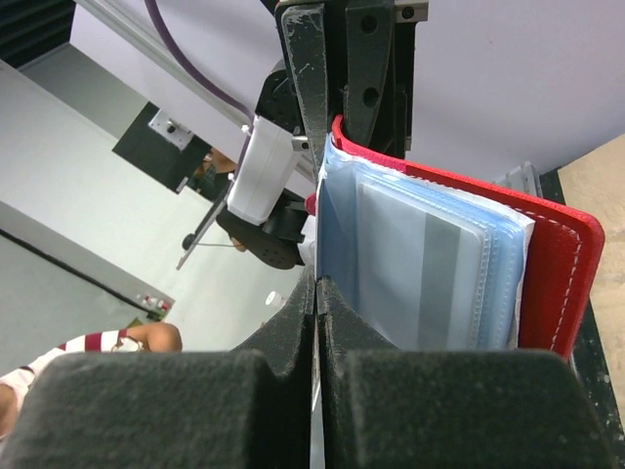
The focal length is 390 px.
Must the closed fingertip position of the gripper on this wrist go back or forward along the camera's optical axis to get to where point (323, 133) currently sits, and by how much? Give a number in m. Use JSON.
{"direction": "forward", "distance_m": 0.053}

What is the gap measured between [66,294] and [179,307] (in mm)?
738

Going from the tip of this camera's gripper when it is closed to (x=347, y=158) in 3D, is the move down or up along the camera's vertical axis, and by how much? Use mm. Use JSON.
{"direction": "up", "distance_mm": 47}

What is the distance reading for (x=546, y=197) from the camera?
1.999 ft

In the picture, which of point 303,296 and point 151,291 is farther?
point 151,291

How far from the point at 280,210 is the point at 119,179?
2.67m

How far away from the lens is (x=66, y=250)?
2.53 metres

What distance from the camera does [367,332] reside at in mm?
88

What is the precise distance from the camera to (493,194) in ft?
0.38

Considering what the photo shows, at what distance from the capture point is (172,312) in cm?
262.1

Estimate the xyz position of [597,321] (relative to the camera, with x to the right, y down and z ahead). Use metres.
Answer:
(0.317, 0.094, 0.431)

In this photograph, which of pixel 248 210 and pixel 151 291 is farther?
pixel 151 291

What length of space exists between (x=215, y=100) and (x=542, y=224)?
2.278 feet

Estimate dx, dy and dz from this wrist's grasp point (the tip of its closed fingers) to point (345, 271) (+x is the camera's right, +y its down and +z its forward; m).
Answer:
(0.011, -0.004, 0.001)

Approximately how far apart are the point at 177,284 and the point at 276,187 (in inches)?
97.82

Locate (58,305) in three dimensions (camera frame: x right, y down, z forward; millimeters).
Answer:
(-1719, 432, 2496)

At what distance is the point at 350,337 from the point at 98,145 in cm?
324.3

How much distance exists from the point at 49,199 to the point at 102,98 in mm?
1062

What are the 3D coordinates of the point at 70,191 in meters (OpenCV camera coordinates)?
(-1.674, -0.321, 2.558)

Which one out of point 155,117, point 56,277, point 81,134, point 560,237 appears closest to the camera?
point 560,237

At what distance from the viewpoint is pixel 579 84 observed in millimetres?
556

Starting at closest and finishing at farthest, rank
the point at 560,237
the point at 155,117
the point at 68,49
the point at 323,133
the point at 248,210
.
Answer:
the point at 560,237
the point at 323,133
the point at 248,210
the point at 155,117
the point at 68,49

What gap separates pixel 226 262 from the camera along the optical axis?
2943 millimetres

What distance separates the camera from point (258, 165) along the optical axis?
415 millimetres

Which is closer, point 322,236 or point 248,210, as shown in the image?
point 322,236

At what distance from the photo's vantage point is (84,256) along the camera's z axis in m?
2.53

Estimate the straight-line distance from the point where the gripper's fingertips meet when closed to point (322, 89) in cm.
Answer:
10.6
